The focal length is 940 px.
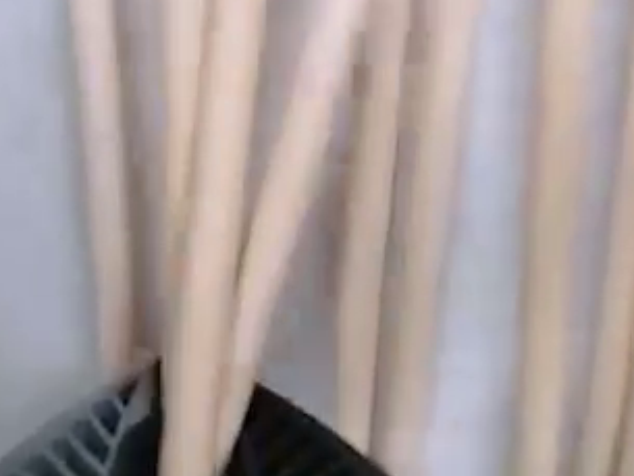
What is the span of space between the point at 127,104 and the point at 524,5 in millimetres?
54

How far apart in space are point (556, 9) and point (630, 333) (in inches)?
1.80

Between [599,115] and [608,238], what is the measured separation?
17 mm

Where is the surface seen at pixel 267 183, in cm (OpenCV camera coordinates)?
(-0.7, -0.7, 12.3)

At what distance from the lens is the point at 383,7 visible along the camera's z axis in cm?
12.1

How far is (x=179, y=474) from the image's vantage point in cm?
12.0

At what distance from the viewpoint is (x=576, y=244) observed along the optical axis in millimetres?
135

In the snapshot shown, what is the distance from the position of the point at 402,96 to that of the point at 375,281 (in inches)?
0.99

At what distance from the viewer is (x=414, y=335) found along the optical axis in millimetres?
132

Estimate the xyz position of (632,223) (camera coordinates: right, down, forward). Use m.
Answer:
(0.042, -0.002, 0.129)

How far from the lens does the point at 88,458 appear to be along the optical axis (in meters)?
0.106

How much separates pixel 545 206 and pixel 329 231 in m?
0.030

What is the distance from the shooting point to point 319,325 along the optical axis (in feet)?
0.443

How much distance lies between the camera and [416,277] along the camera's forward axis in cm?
13.0

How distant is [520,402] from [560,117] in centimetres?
4.1

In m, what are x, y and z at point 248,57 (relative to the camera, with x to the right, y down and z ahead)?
(-0.009, -0.022, 0.116)

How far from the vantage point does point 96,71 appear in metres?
0.120

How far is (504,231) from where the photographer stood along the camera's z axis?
0.138 m
